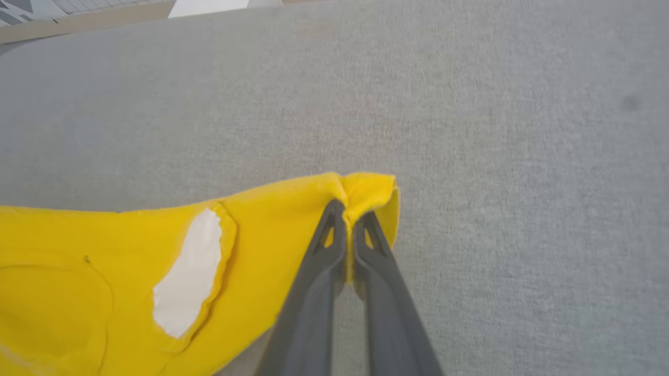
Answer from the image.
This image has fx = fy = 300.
Kindly provide the distance between the spot at pixel 633,198 and the spot at pixel 339,352. In cm, please. Tell me briefly.
=> Close to 19.2 centimeters.
How long would a straight line from the spot at pixel 525,196 to the spot at pixel 540,18 be? In cm, please. Tell me briefly.
=> My estimate is 15.7 centimeters.
If you measured from the camera, would the spot at pixel 569,315 or the spot at pixel 596,144 be closer? Tell me briefly.
=> Should be the spot at pixel 569,315.
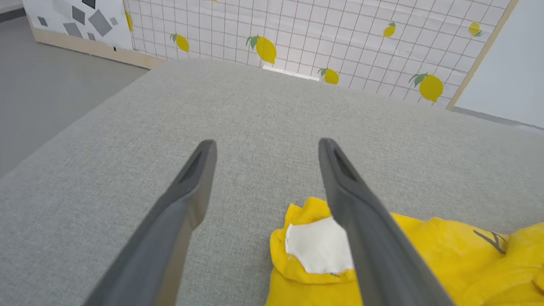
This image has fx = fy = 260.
Kindly provide the distance between the spot at pixel 122,24 and the spot at pixel 151,83. In cm, please. Tell me briefly.
=> Close to 78.6 centimeters.
How long would a straight line from the spot at pixel 324,250 to the spot at pixel 214,117 be? In cm, please. Tell me briefly.
=> My estimate is 20.3 centimeters.
If you measured from the camera, would the spot at pixel 50,304 or the spot at pixel 122,24 be closer? Tell me briefly.
=> Should be the spot at pixel 50,304.
